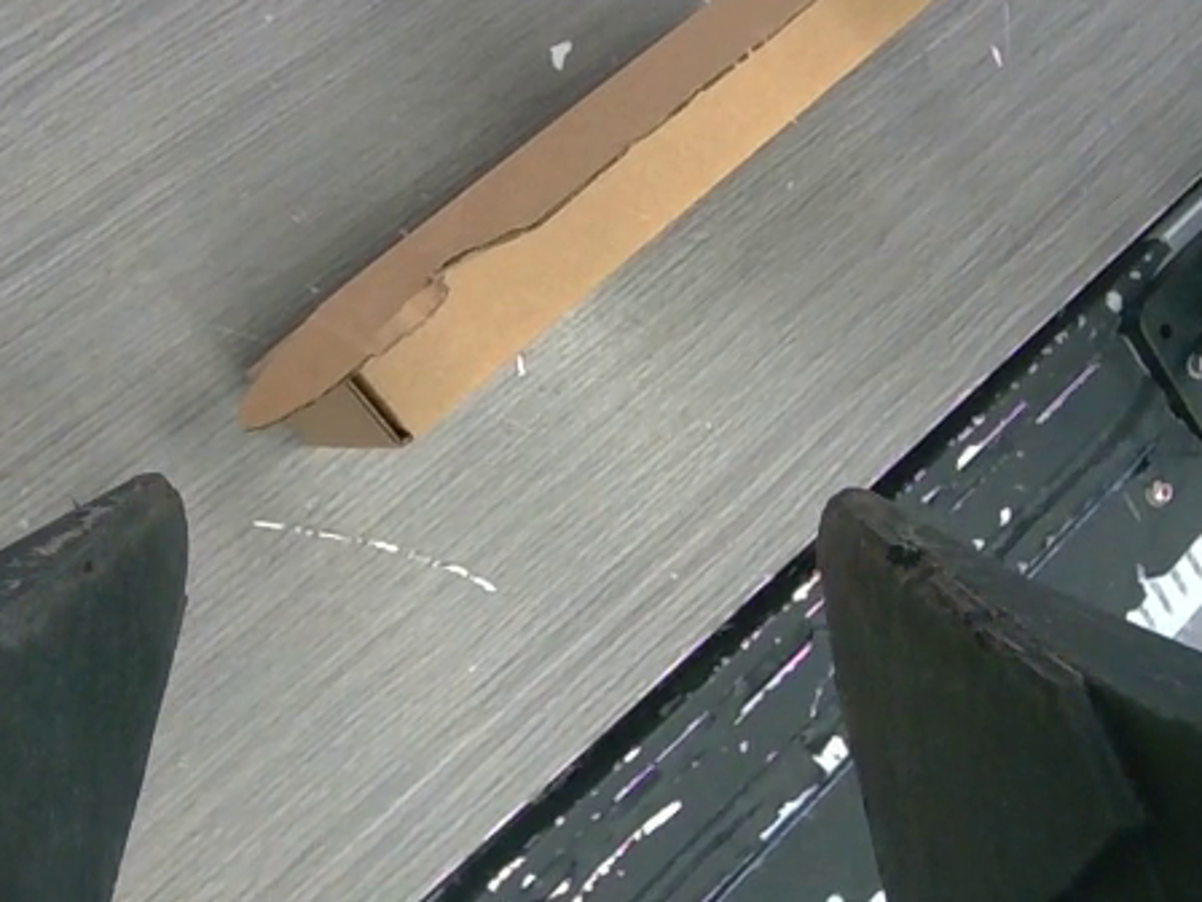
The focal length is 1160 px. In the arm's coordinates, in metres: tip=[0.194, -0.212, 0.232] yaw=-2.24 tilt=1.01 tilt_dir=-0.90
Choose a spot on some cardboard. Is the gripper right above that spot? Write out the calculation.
Cardboard: pixel (419, 328)
Going straight down, the gripper lands at: (272, 483)
Gap right in the picture ≈ 0.012 m
Gap up in the picture ≈ 0.032 m
Picture right, in the arm's axes = (cos(yaw), sin(yaw)) = (cos(-2.24), sin(-2.24)) = (-0.620, -0.784)
Picture up, in the arm's axes = (-sin(yaw), cos(yaw)) = (0.784, -0.620)
Move = gap right × picture right + gap up × picture up = 0.012 × (-0.620, -0.784) + 0.032 × (0.784, -0.620) = (0.018, -0.029) m
Target = tip + move = (0.194, -0.212) + (0.018, -0.029) = (0.212, -0.241) m
Length of the move = √(0.018² + (-0.029)²) = 0.034 m
Lined up (within 0.02 m)? 0.034 ≥ 0.02, so no
